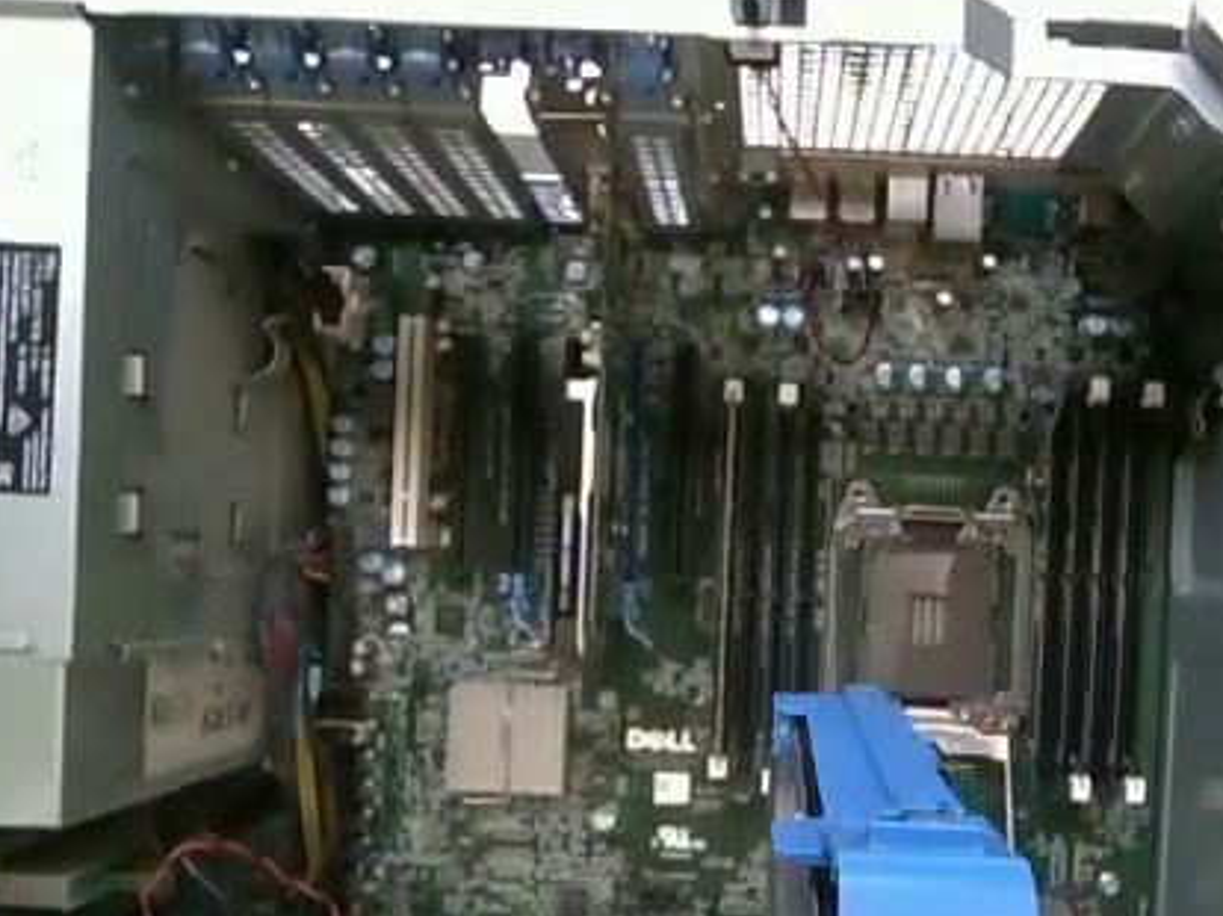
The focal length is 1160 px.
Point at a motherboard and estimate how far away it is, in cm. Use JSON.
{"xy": [657, 486], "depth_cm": 43.9}
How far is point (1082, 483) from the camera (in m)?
0.441
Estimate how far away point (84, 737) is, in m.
0.307
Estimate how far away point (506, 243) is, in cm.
44.0
